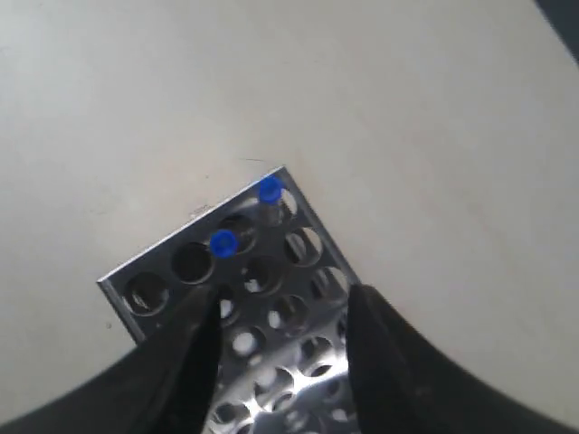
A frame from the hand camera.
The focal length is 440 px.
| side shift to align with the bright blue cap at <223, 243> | Left: 2.7cm |
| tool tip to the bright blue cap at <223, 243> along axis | 7.4cm |
